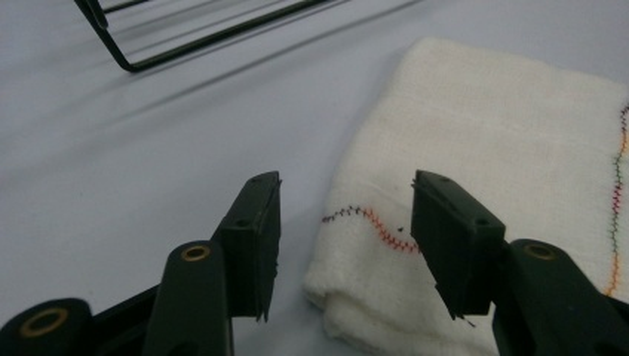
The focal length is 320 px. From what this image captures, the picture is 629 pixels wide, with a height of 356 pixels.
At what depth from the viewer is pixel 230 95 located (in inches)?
6.22

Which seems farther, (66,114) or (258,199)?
(66,114)

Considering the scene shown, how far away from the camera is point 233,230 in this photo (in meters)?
0.069

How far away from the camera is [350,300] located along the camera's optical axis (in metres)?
0.112

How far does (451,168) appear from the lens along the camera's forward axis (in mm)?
145

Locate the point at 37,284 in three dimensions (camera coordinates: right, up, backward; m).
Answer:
(-0.099, -0.038, -0.114)

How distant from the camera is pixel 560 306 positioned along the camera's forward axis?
0.172ft

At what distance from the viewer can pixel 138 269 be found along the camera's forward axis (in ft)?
0.389

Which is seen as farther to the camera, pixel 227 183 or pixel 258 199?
pixel 227 183

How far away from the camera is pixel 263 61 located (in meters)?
0.169

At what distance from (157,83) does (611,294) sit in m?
0.214

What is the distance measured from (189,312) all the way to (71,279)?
0.094 m

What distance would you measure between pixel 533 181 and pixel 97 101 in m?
0.205

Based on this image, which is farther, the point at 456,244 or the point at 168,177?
the point at 168,177

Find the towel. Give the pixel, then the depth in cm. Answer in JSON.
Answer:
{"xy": [505, 162], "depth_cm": 14.7}

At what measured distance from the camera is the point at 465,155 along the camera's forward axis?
0.488ft

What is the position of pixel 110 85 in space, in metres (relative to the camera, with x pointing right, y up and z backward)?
(-0.100, 0.046, -0.157)

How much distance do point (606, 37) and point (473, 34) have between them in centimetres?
8.2
